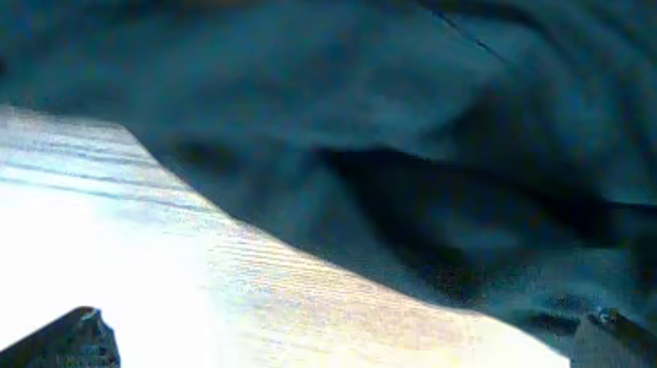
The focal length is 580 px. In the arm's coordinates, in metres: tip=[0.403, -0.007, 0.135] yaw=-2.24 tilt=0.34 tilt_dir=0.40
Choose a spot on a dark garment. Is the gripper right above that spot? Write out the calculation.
Dark garment: pixel (510, 140)
Where the gripper would land: (449, 128)
Gap right in the image ≈ 0.024 m
Gap up in the image ≈ -0.003 m
Image right, in the arm's axes = (cos(yaw), sin(yaw)) = (cos(-2.24), sin(-2.24)) = (-0.620, -0.784)
Image up, in the arm's axes = (-sin(yaw), cos(yaw)) = (0.784, -0.620)
Move = gap right · image right + gap up · image up = 0.024 · (-0.620, -0.784) + (-0.003) · (0.784, -0.620) = (-0.017, -0.017) m
Target = tip + move = (0.403, -0.007) + (-0.017, -0.017) = (0.386, -0.024) m
Length of the move = √((-0.017)² + (-0.017)²) = 0.024 m
Lined up (within 0.02 m)? 0.024 ≥ 0.02, so no
